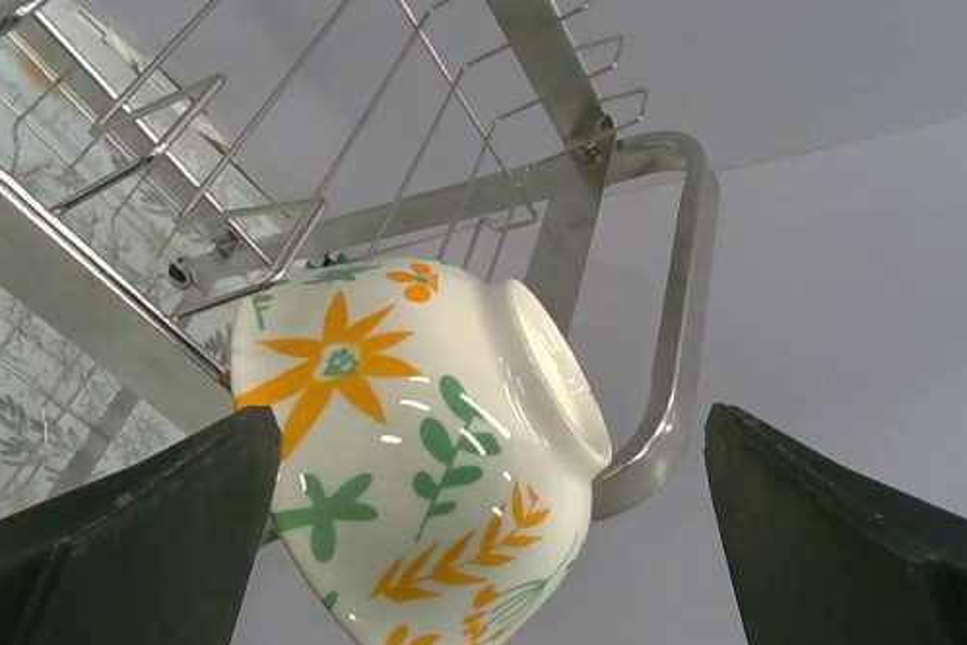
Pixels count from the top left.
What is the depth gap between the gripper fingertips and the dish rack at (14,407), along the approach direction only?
about 7.0in
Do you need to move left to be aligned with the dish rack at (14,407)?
yes
